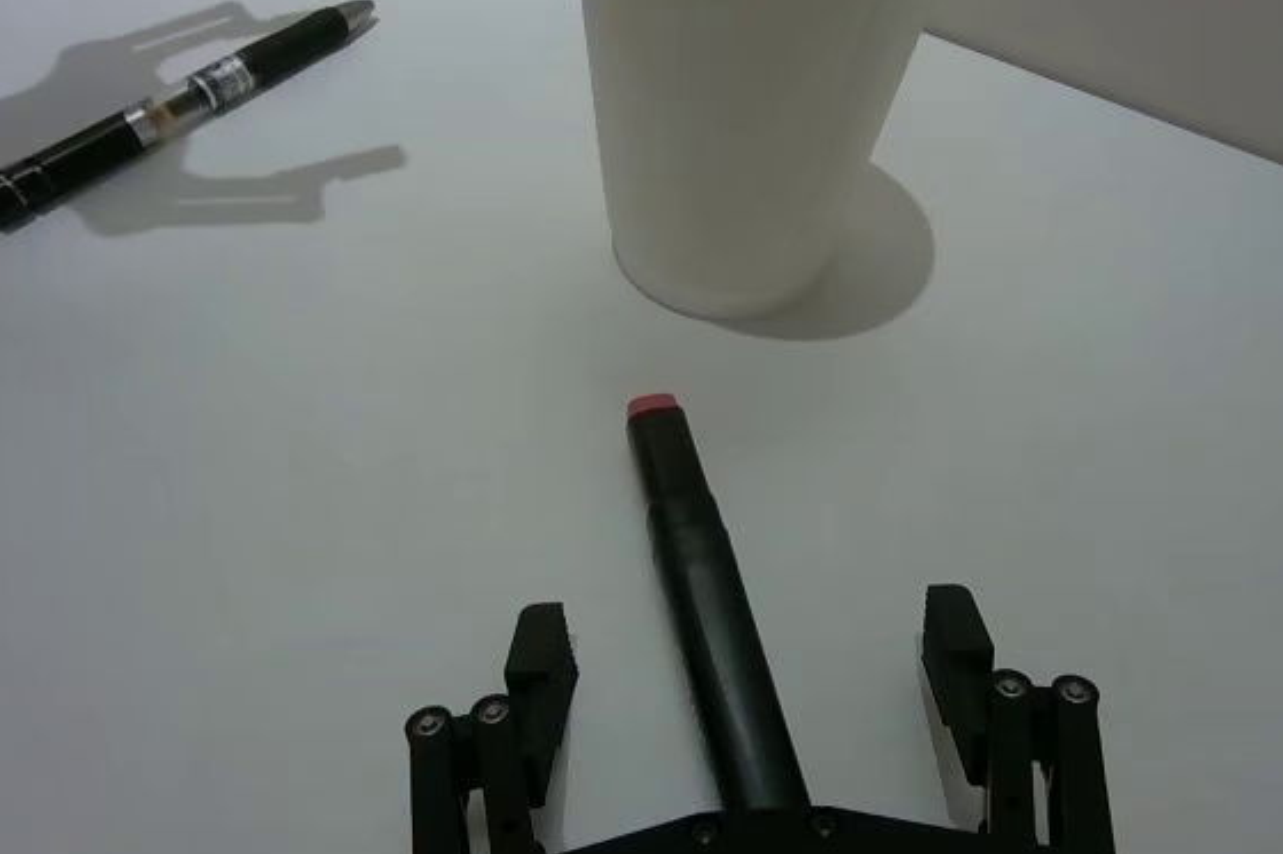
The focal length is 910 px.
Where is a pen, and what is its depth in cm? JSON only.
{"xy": [695, 539], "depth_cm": 19.5}
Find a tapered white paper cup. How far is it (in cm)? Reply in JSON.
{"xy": [761, 62], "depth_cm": 18.7}
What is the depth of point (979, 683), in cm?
15.3
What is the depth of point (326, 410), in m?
0.225
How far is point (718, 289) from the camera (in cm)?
25.0
